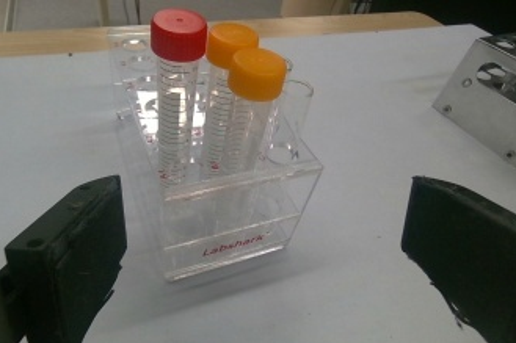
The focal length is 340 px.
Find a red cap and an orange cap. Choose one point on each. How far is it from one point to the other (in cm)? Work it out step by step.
Red cap: at (179, 28), depth ≈ 12.0 cm
Orange cap: at (258, 69), depth ≈ 12.0 cm
Difference in the image plane ≈ 3.1 cm
Depth difference = 12.0 − 12.0 = 0.0 cm
Distance = √(difference in the image plane² + depth difference²) = √(3.1² + 0.0²) = 3.1 cm
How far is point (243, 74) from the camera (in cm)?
12.0
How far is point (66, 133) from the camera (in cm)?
26.1
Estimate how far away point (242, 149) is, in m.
0.15
